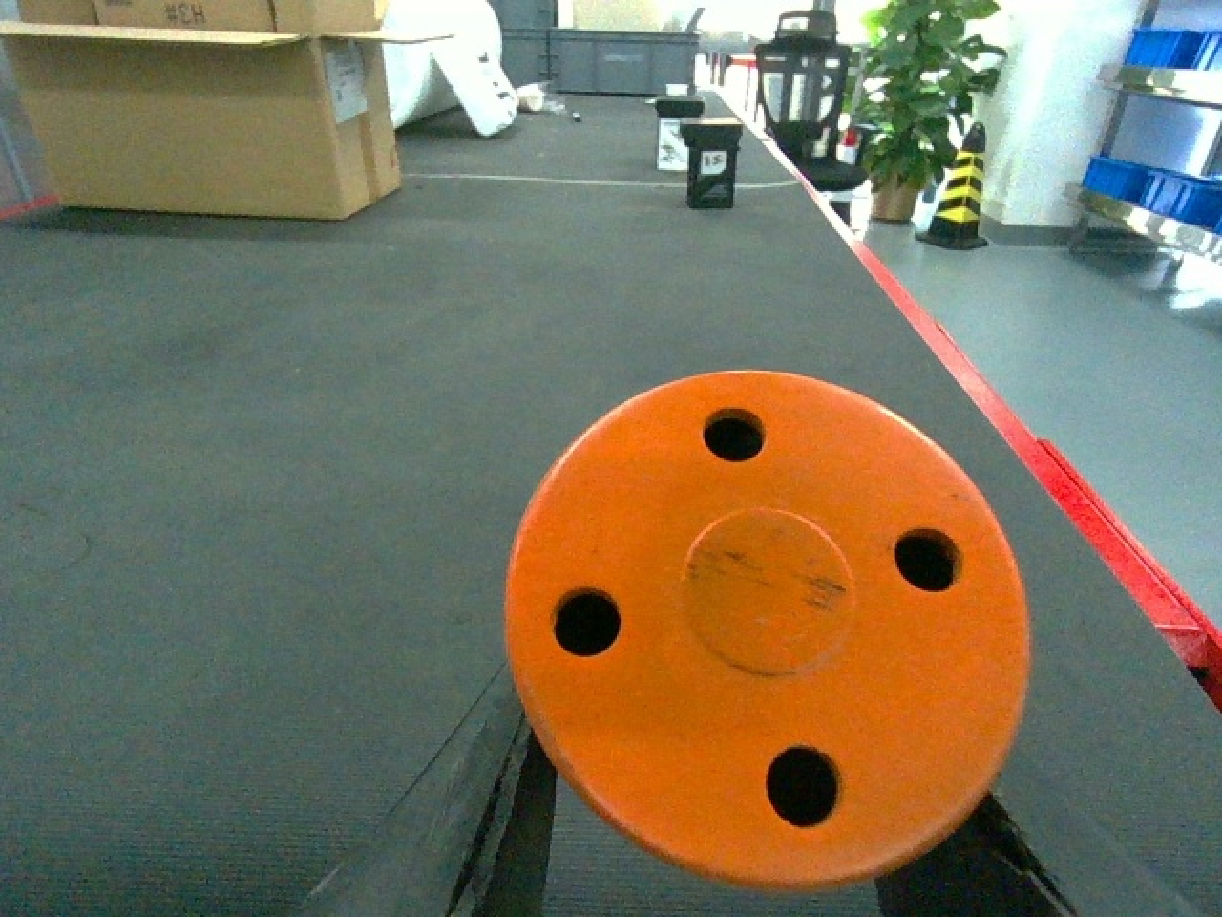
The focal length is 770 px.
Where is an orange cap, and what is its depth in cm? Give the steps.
Location: (764, 621)
Endpoints: (528, 509), (1007, 748)
Apparent size = √((1007 − 528)² + (748 − 509)²) = 535 px
Real size ≈ 4.6 cm
Depth = focal length × real size / apparent size = 770 × 4.6 / 535 = 6.6 cm
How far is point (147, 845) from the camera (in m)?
0.318
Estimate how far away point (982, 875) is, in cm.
6.8
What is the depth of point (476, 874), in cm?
6.3
